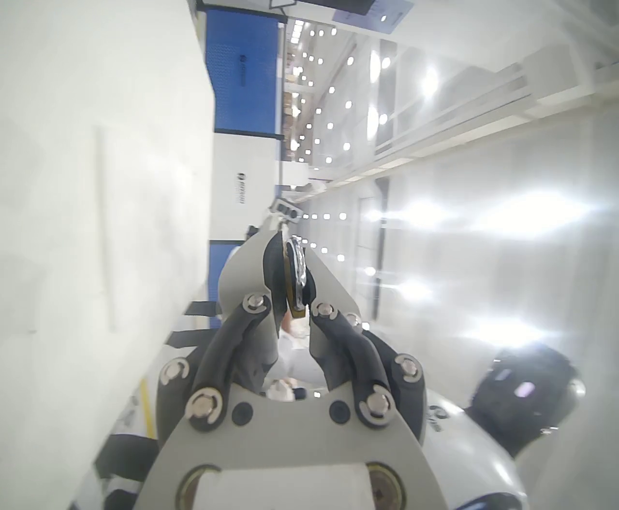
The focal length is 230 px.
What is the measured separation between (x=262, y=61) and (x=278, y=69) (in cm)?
22.2

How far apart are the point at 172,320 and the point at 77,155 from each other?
34.3cm

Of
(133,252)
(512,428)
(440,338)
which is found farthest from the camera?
(440,338)

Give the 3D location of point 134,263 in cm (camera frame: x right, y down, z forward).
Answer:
(-19.6, 1.0, 26.7)

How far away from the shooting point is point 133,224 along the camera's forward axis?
0.261m

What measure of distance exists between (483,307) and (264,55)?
4176 millimetres

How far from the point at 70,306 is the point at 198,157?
0.482 meters

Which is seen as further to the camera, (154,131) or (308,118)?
(308,118)

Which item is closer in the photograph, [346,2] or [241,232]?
[346,2]

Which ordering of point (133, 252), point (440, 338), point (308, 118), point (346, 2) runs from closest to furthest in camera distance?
point (133, 252), point (346, 2), point (440, 338), point (308, 118)

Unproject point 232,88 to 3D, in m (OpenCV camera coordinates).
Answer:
(-0.852, -2.106, 2.845)

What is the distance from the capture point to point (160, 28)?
11.10 inches

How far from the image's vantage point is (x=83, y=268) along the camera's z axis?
18.2cm

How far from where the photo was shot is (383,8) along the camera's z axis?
100.78 inches

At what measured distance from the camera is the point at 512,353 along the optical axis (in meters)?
0.513

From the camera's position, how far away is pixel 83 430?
180 millimetres

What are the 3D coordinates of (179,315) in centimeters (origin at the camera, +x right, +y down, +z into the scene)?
(-25.2, 12.7, 47.6)

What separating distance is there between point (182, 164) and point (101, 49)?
10.54 inches

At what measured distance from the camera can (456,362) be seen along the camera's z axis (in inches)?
115.36

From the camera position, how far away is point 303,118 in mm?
6147

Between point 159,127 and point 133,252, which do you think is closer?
point 133,252

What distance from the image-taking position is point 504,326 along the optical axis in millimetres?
2449

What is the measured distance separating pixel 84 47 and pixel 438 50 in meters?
4.671
